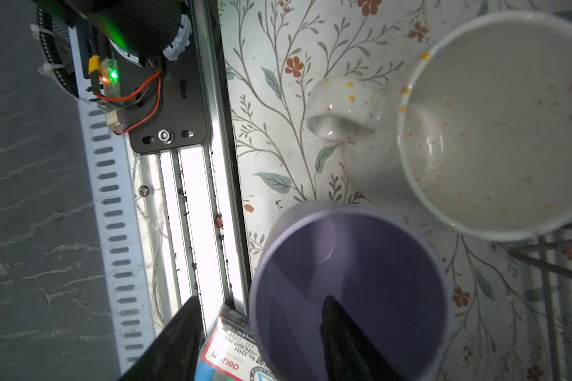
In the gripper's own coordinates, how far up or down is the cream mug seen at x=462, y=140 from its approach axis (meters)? Move the gripper 0.046 m up.
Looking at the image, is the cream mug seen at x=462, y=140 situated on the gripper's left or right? Right, no doubt.
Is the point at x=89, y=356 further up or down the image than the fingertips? The point at x=89, y=356 is further down in the image.
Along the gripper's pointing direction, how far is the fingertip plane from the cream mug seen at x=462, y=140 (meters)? Close to 0.085 m.
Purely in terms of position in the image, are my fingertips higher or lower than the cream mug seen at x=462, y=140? In the image, the fingertips appear lower than the cream mug seen at x=462, y=140.
